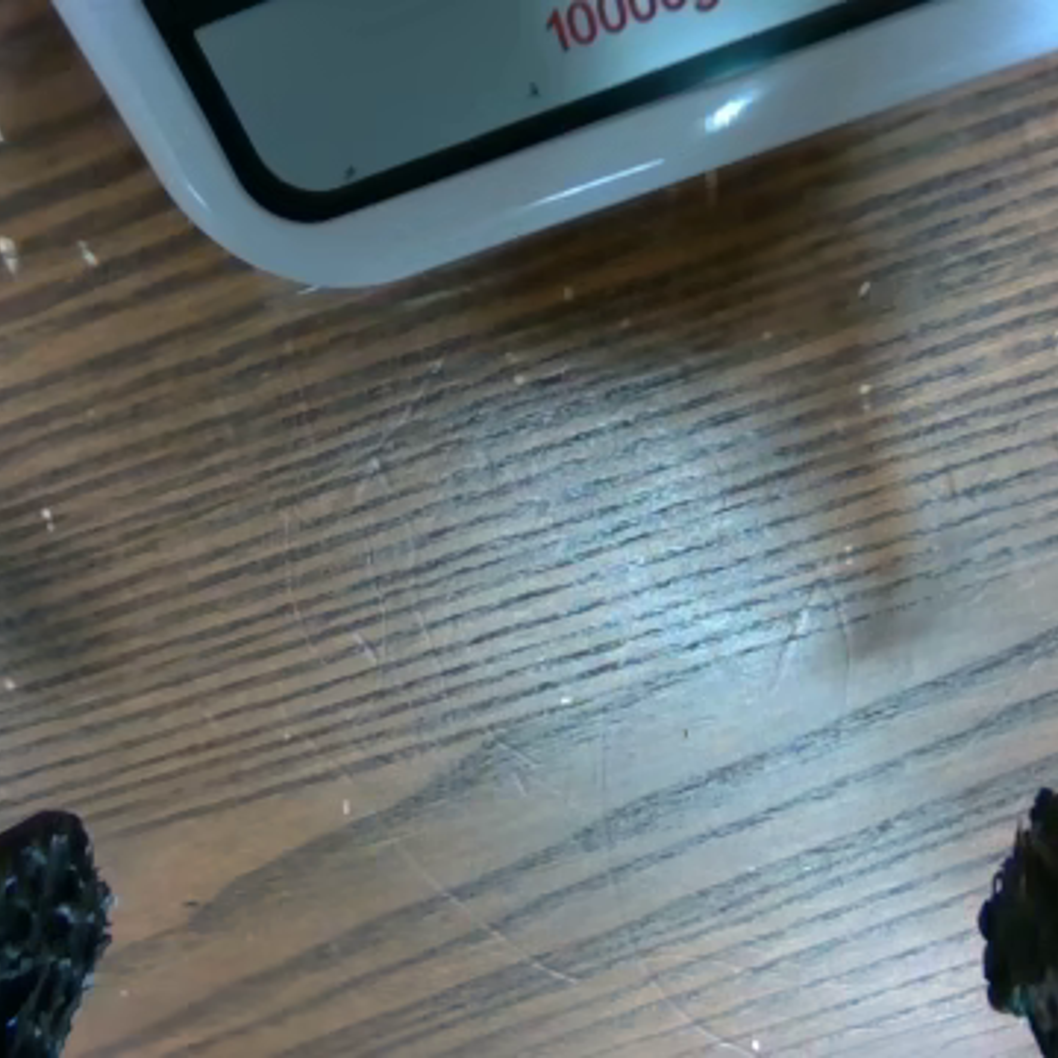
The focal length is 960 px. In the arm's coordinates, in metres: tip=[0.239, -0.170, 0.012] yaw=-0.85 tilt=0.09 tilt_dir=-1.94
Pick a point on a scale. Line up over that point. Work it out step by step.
Scale: pixel (371, 133)
Spot straight below the gripper: (552, 715)
Error right in the image ≈ -0.013 m
Error up in the image ≈ 0.069 m
Image right, in the arm's axes = (cos(yaw), sin(yaw)) = (cos(-0.85), sin(-0.85)) = (0.660, -0.751)
Image up, in the arm's axes = (-sin(yaw), cos(yaw)) = (0.751, 0.660)
Move = error right × image right + error up × image up = -0.013 × (0.660, -0.751) + 0.069 × (0.751, 0.660) = (0.043, 0.055) m
Target = tip + move = (0.239, -0.170) + (0.043, 0.055) = (0.282, -0.115) m
Length of the move = √(0.043² + 0.055²) = 0.070 m
Lined up before moving (within 0.02 m)? 0.070 ≥ 0.02, so no
